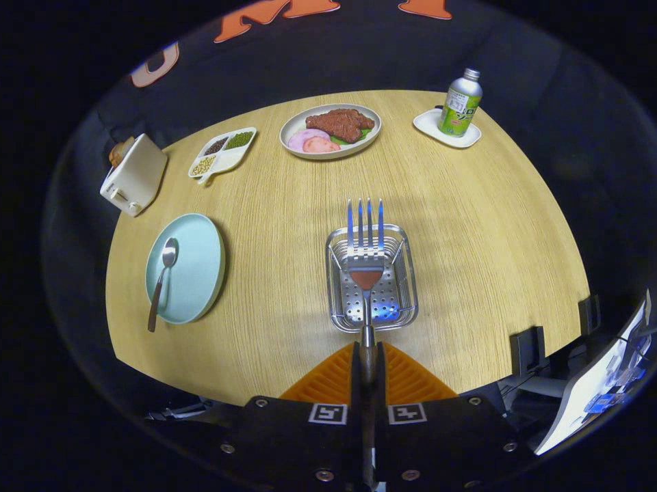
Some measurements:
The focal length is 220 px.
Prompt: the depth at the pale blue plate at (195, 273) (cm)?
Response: 33.5 centimetres

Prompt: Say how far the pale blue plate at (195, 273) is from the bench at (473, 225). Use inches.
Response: 18.0 inches

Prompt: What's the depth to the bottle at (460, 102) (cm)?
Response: 27.1 centimetres

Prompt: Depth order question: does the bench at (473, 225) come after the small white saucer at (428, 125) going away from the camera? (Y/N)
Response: N

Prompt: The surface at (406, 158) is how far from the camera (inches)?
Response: 14.0 inches

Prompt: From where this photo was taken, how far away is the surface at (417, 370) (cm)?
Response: 9.3 centimetres

